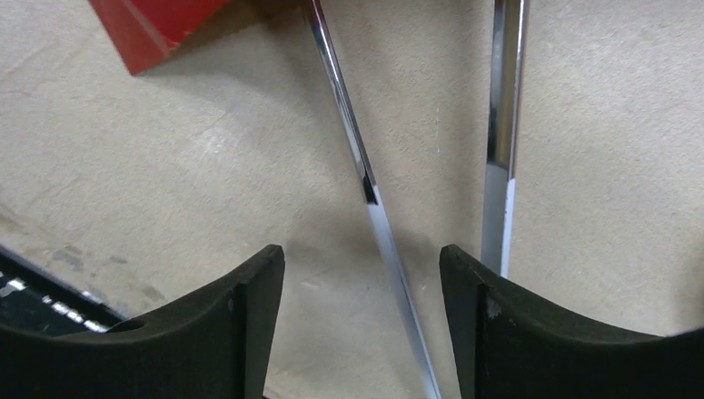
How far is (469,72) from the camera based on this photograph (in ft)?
0.451

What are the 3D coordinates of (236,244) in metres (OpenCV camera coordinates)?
(-0.047, 0.019, 0.161)

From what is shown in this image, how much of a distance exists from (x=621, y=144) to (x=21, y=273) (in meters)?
0.248

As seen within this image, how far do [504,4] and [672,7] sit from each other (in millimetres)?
57

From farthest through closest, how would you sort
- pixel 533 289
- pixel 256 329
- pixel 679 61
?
pixel 533 289 → pixel 679 61 → pixel 256 329

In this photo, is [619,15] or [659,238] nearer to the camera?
[619,15]

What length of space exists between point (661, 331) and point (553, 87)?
0.399ft

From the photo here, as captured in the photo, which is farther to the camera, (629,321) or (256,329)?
(629,321)

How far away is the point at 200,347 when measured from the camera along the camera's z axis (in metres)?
0.075

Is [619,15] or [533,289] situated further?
[533,289]

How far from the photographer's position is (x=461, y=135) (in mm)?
144

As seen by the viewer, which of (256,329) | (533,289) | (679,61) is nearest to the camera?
(256,329)

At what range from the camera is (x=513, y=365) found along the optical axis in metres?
0.075

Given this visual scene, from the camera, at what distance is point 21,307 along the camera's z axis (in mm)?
170

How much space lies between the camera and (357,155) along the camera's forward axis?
148mm

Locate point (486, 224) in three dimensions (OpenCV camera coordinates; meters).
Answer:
(0.053, 0.010, 0.154)

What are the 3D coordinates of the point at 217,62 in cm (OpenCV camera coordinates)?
(-4.7, -4.8, 14.0)

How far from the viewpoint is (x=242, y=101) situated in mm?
144

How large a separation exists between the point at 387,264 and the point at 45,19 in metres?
0.150

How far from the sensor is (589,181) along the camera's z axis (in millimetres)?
147

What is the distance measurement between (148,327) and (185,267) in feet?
0.320

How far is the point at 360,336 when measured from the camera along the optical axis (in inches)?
6.79

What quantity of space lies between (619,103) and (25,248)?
0.240 m
